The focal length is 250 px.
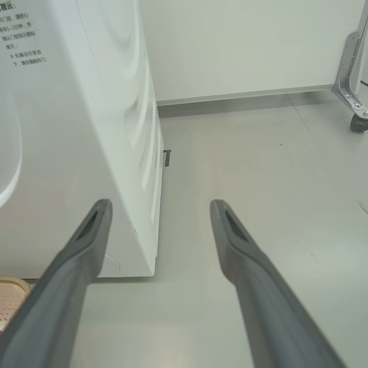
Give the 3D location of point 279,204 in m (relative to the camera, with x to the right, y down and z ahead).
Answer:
(0.210, 0.048, 0.594)

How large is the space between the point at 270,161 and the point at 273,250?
279 millimetres

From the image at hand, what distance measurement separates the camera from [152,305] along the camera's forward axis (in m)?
0.439

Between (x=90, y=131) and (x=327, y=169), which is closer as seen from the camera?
(x=90, y=131)

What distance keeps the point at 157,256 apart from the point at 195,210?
0.487 ft

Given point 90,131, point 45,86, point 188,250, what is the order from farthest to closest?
point 188,250 → point 90,131 → point 45,86

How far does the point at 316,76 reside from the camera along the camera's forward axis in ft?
2.734

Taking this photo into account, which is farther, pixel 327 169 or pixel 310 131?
pixel 310 131

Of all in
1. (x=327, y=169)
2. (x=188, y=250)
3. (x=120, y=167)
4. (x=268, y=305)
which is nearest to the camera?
(x=268, y=305)

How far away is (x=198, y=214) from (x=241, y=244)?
508 millimetres

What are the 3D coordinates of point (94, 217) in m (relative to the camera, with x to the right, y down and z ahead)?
(-0.035, 0.013, 0.091)

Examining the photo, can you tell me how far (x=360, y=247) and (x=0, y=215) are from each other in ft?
2.026

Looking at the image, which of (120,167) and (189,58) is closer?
(120,167)

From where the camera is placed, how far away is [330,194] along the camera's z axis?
60.6 centimetres

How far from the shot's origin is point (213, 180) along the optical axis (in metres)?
0.673

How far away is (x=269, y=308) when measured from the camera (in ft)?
0.213

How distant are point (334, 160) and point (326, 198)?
141 millimetres

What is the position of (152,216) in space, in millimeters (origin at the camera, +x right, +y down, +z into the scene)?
(-65, 62, 477)

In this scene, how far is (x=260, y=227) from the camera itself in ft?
1.815

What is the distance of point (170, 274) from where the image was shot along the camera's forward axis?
484mm

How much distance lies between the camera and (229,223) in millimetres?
98

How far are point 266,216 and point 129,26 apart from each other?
0.457 m

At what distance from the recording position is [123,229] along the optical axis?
1.134 ft
